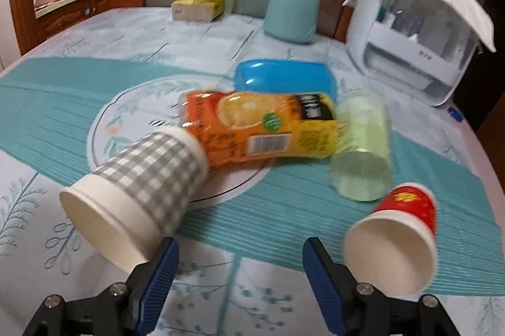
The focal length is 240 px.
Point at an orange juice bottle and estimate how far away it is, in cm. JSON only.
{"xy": [240, 125], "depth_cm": 16.6}
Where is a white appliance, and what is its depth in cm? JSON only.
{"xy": [408, 38], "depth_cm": 29.4}
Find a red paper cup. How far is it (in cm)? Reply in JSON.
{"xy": [389, 250], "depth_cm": 14.3}
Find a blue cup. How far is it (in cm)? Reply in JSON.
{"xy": [290, 19], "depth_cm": 39.3}
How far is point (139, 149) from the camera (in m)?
0.13
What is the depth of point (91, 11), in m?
1.08
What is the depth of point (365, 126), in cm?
17.8
